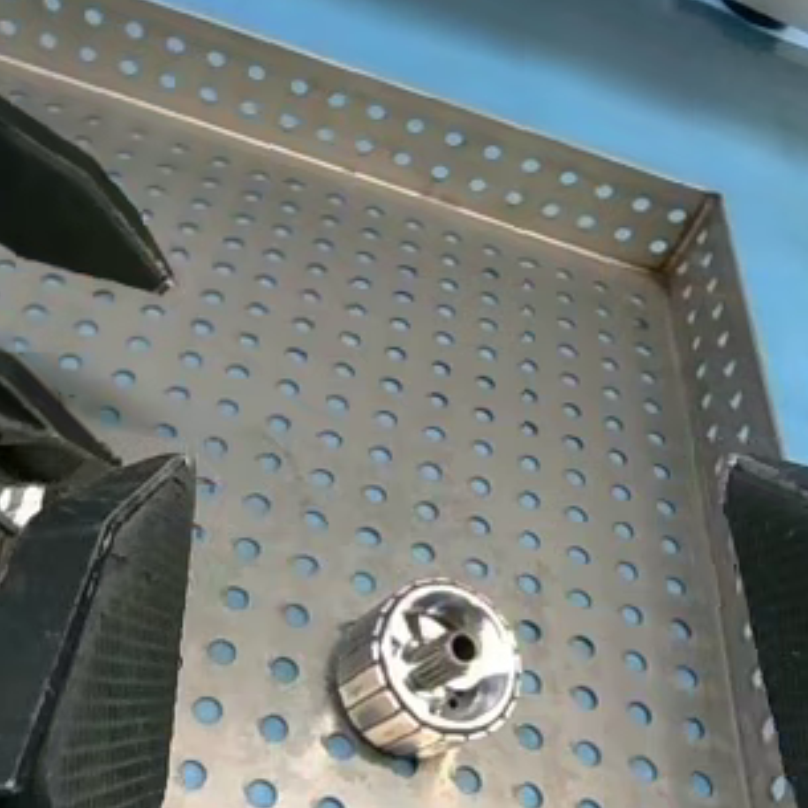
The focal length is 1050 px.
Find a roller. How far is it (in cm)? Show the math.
Location: (422, 674)
Endpoints: (343, 711), (509, 628)
Size in the image = √((509 - 343)² + (711 - 628)²) = 186 px
Physical size ≈ 4.1 cm
Distance from the camera = focal length × physical size / size in the image = 1050 × 4.1 / 186 = 23.1 cm
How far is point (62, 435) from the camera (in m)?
0.193
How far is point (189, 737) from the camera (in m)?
0.217
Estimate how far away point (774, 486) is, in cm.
9.3
